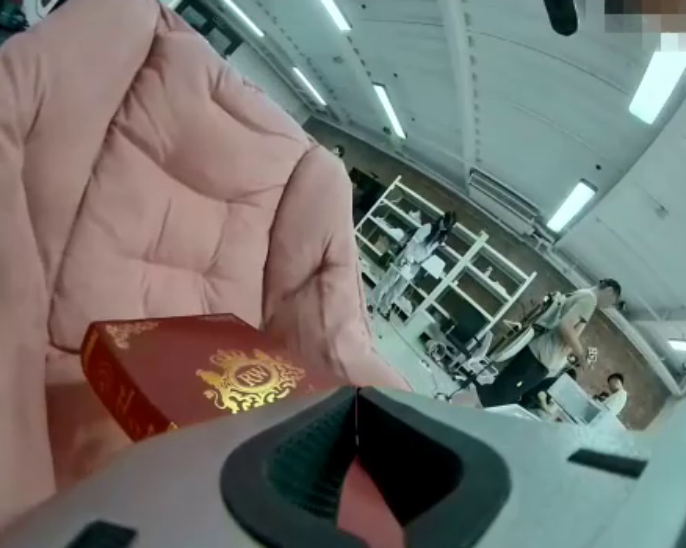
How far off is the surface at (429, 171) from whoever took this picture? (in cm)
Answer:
436.9 centimeters.
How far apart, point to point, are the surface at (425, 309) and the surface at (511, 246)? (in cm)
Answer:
193.5 centimeters.
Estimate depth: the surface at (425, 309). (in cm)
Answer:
368.8 centimeters.
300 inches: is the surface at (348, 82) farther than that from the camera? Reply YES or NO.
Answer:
NO.
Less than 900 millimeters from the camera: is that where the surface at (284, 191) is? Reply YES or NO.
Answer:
YES.
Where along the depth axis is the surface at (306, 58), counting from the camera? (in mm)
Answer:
3868 millimeters.
